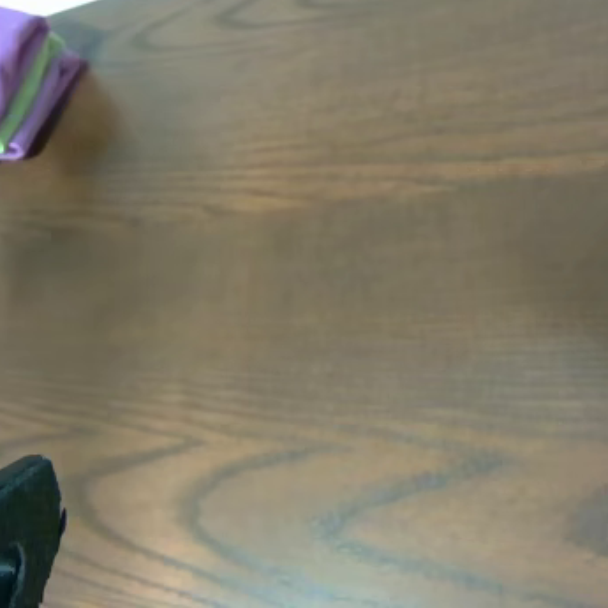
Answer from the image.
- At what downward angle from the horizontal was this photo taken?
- about 55°
